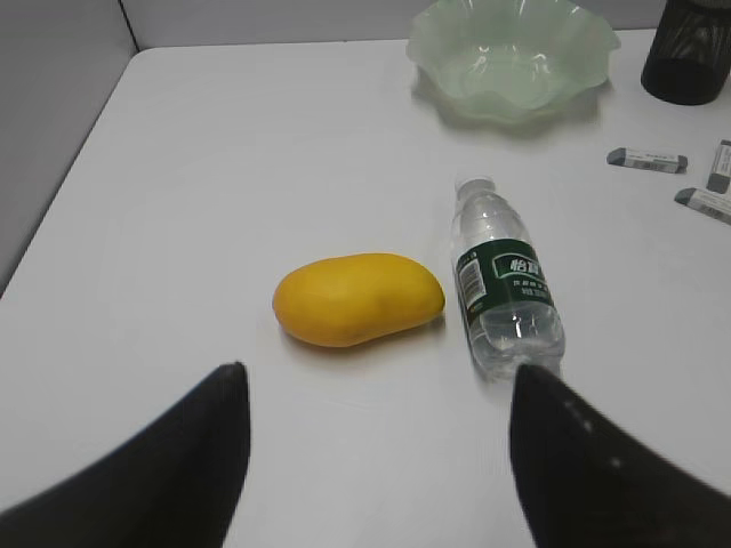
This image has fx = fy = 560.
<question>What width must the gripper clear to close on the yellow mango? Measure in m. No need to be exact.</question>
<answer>Somewhere near 0.06 m.</answer>
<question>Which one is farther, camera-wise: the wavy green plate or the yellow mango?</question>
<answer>It would be the wavy green plate.</answer>
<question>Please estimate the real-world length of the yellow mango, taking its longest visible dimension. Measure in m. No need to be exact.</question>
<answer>About 0.11 m, I think.</answer>
